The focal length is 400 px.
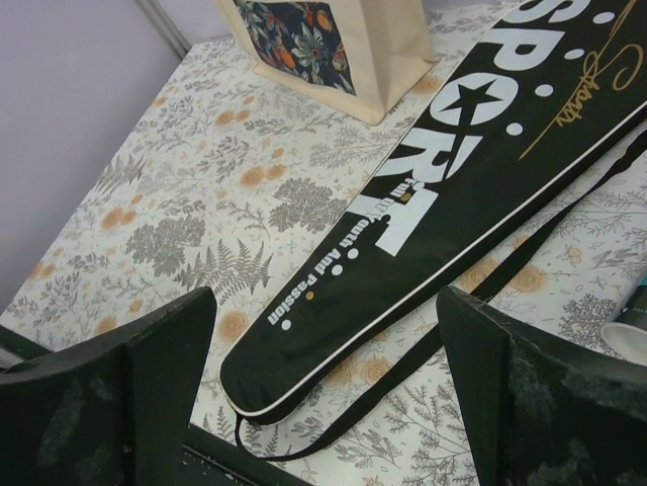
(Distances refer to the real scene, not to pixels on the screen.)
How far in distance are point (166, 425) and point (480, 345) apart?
88mm

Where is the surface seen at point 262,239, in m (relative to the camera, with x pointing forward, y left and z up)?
(0.532, 0.087, 0.011)

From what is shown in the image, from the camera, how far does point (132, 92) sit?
2.834 feet

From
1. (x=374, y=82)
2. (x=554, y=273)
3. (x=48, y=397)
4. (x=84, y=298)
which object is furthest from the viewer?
(x=84, y=298)

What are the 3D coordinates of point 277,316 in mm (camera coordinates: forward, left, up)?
(424, 53, -74)

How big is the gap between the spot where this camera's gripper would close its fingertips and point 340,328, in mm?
246

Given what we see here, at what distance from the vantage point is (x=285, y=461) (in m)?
0.377

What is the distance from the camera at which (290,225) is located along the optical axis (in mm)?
527

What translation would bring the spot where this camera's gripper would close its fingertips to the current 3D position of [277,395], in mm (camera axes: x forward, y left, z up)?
(222, 45, -120)

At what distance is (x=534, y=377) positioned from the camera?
80 millimetres

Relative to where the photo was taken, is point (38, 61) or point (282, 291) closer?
point (282, 291)

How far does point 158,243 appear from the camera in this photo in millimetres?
607

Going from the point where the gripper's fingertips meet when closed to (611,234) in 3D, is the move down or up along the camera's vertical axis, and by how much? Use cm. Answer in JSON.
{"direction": "up", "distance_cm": 3.2}

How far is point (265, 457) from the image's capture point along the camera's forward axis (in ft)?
1.269

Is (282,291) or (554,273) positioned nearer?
(554,273)

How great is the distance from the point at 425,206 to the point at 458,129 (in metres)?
0.120

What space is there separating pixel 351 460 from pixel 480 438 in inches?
11.29

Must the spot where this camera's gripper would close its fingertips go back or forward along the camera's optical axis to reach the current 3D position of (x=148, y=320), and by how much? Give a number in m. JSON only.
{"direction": "back", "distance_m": 0.042}

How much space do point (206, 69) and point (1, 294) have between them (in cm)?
58.3

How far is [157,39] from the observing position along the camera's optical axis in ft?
2.941

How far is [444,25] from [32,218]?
80.0 centimetres

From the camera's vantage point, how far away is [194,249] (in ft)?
1.875

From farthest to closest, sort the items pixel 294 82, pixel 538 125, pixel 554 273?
pixel 294 82
pixel 538 125
pixel 554 273

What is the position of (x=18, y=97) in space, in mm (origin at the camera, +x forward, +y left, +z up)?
(687, 542, 262)

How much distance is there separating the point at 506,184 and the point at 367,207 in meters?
0.150

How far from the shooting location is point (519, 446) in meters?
0.087

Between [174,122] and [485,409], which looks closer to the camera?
[485,409]
